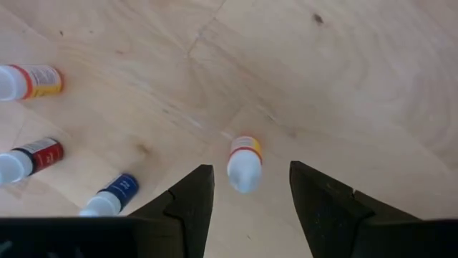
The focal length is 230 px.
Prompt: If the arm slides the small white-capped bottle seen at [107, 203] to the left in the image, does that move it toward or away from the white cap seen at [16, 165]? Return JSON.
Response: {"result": "toward"}

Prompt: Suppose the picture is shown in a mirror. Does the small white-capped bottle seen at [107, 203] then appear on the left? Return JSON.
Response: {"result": "no"}

